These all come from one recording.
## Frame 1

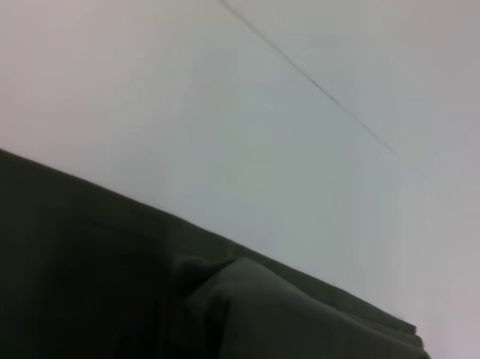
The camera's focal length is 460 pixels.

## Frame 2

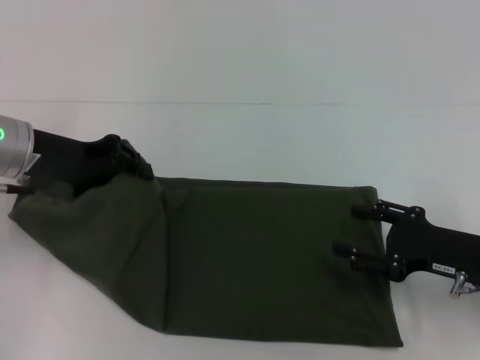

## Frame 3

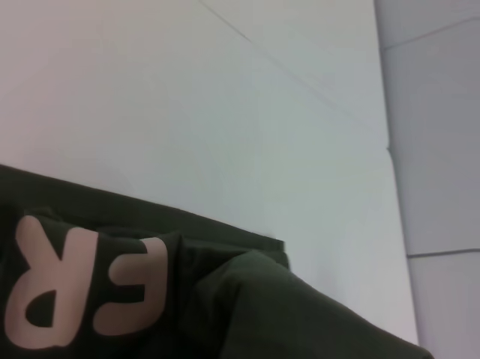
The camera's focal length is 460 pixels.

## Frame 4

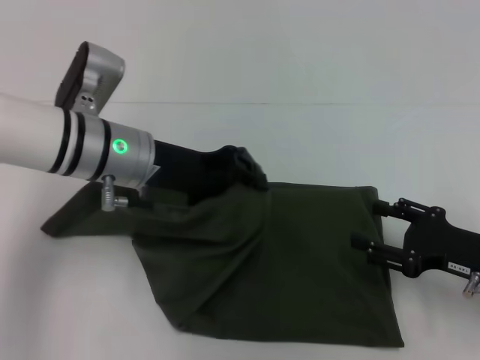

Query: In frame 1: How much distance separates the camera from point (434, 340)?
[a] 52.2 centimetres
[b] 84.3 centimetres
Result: a
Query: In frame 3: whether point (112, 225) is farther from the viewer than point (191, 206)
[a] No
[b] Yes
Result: a
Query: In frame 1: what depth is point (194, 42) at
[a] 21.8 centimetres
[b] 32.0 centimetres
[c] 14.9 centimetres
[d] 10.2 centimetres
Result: b
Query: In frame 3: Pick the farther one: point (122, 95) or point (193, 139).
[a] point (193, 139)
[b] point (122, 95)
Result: a
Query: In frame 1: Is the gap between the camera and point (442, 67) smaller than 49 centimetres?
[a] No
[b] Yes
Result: a
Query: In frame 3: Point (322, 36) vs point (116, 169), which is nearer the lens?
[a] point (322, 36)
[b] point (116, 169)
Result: b
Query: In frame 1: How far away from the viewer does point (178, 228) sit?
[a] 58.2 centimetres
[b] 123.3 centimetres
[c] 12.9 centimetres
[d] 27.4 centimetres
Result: d
